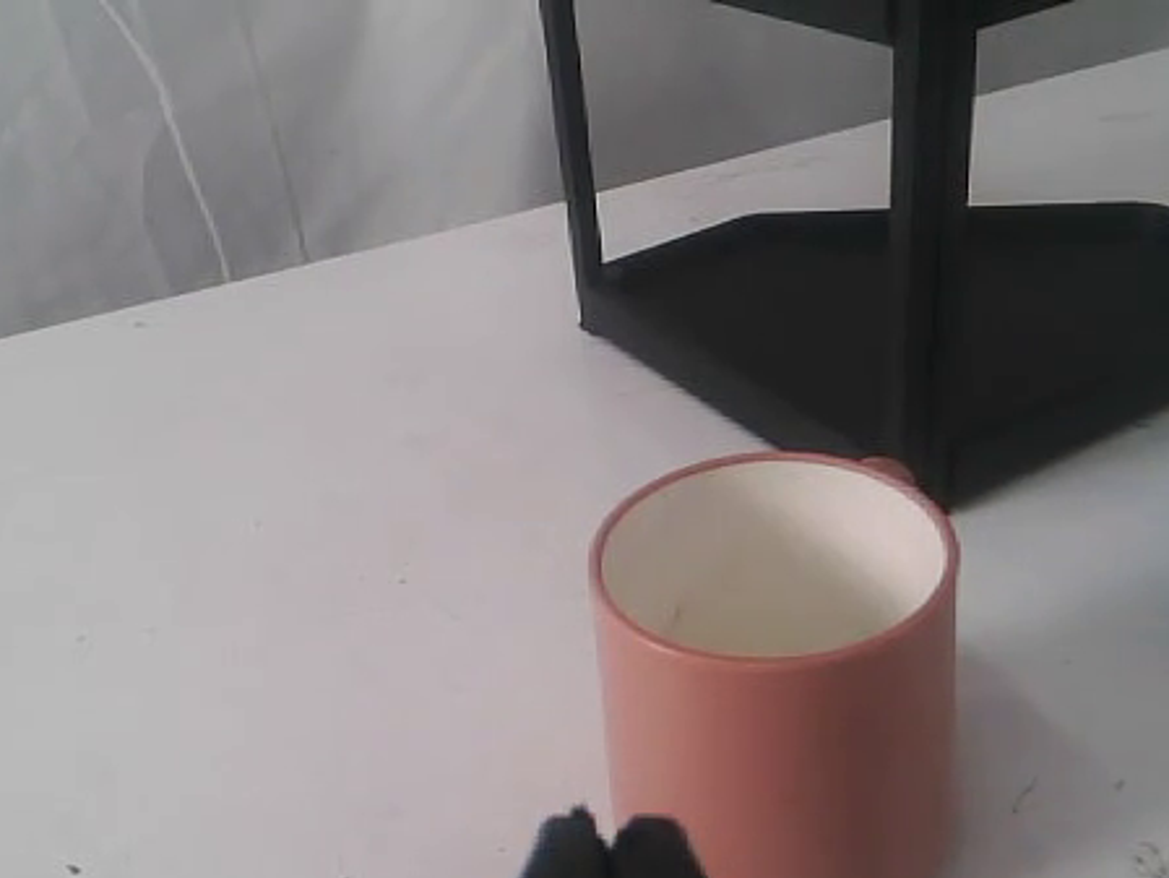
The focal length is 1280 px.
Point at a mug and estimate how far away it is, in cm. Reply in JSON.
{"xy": [779, 689], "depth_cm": 25.0}
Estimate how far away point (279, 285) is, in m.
0.706
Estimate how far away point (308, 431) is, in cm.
54.9
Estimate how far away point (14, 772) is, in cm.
37.5
